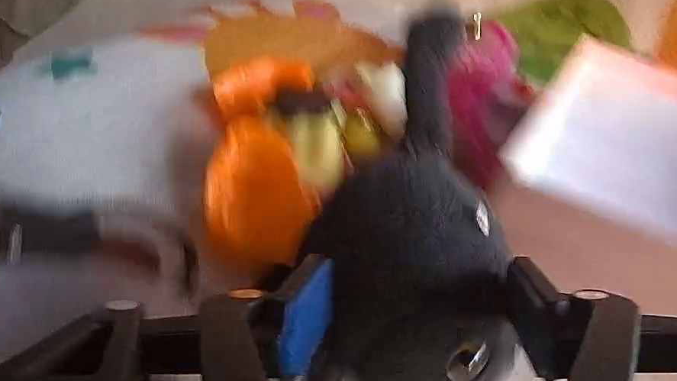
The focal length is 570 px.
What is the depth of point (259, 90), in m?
0.317
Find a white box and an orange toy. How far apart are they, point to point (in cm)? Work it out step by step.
White box: pixel (652, 188), depth ≈ 33.5 cm
Orange toy: pixel (257, 201), depth ≈ 22.9 cm
Offset across the image ≈ 21.4 cm
Depth offset = 33.5 - 22.9 = 10.6 cm
Distance = √(offset across the image² + depth offset²) = √(21.4² + 10.6²) = 23.9 cm
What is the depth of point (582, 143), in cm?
35.8
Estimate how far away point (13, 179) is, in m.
0.222
